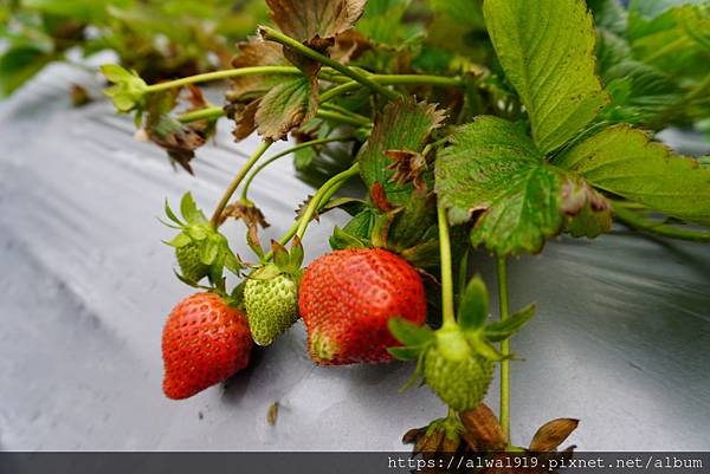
* **the small green strawberry at <458, 349> distance to camera:** 22.2 centimetres
* **straight-line distance the strawberry stem at <503, 345> to the red ripe strawberry at <357, 304>:** 4.3 centimetres
* **measured distance the green unripe strawberry at <270, 305> to the small green strawberry at <458, 349>:** 6.8 centimetres
* **Euclidean distance pixel <667, 102> to the green leaf at <501, 186>:** 13.5 centimetres
* **sensor-to-strawberry stem at <503, 345> distance:** 24.7 centimetres
* **the green leaf at <501, 186> depth value:** 24.9 centimetres
